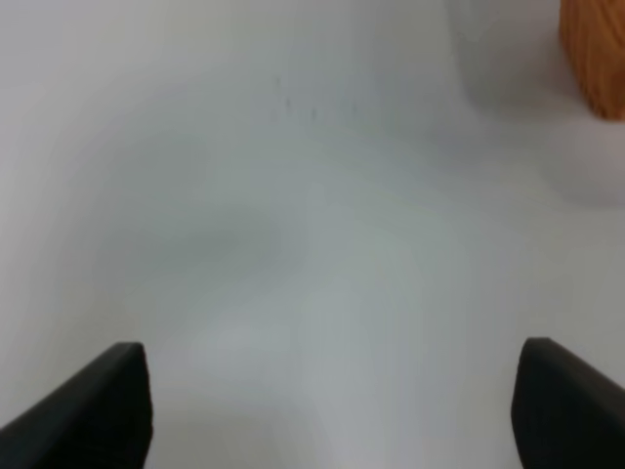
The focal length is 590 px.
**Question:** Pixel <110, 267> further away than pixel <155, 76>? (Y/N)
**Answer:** N.

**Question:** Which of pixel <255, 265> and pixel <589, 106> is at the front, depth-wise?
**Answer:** Pixel <255, 265> is closer to the camera.

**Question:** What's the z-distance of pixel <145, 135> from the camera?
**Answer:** About 0.441 m.

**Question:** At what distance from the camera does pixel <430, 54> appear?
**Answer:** It's about 0.485 m away.

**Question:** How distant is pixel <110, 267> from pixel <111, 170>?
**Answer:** 0.077 m

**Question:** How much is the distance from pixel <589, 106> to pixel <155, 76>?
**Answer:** Approximately 0.338 m.

